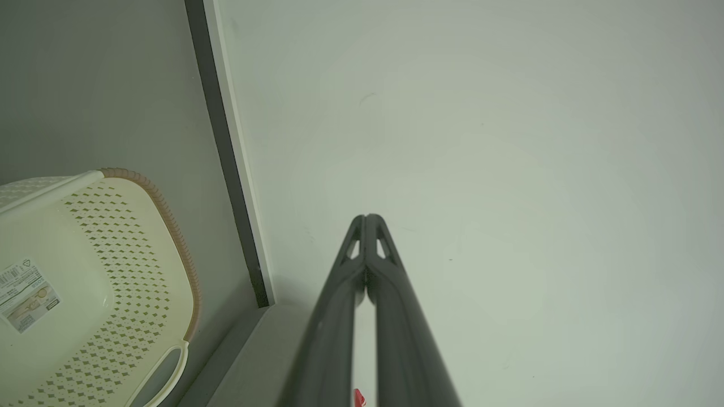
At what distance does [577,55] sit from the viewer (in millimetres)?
306

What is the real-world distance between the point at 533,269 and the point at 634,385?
32.9 centimetres

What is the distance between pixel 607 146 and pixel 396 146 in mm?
268

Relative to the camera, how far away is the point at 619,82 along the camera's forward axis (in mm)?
305

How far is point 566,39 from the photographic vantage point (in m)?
0.303

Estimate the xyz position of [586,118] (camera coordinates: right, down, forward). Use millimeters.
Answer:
(276, -121, 330)

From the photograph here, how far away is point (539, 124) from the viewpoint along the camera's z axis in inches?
13.60

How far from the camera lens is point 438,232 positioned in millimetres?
450

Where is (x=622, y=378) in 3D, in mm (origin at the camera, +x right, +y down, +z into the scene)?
(466, 289, 466)

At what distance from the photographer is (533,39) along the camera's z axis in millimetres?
314

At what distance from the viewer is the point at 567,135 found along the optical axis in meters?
0.341

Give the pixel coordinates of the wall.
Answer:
(508,169)

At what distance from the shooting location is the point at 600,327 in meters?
0.439
